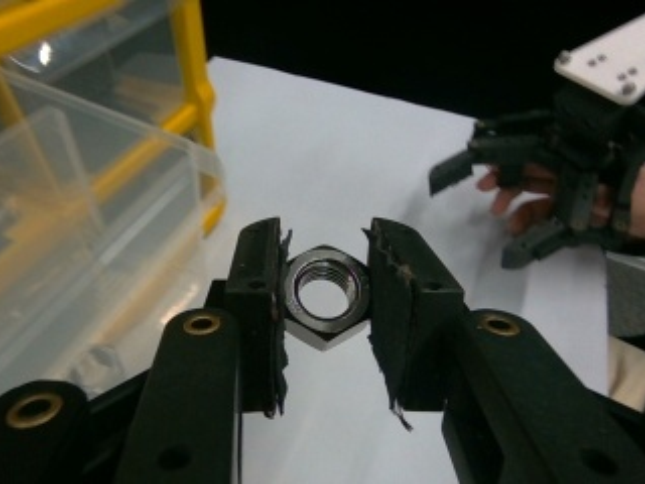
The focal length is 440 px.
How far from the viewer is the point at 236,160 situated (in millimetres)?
449

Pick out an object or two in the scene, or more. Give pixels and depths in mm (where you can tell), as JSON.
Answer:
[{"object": "clear drawer", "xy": [9, 251]}, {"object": "nut", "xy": [321, 295], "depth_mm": 345}]

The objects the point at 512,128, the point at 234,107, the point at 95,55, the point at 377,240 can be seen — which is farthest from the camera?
the point at 234,107

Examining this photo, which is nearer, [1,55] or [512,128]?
[1,55]

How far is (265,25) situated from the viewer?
0.768m

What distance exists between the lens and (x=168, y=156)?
0.157 m

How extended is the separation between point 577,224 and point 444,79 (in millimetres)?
532

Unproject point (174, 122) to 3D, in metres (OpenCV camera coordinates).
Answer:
(-0.100, -0.081, 0.284)

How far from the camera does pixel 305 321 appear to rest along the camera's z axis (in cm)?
9.5

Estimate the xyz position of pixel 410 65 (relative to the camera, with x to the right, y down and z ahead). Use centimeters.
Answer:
(14.5, -29.7, 74.7)

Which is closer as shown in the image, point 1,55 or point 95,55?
point 1,55

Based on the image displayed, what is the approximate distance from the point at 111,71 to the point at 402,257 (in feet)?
0.695

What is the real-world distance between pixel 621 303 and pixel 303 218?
125.3 cm

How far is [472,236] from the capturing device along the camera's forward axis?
40.4cm

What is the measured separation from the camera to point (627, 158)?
11.90 inches

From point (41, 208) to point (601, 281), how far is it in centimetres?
41.1

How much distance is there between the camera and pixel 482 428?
2.67 inches

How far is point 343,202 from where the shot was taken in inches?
16.54
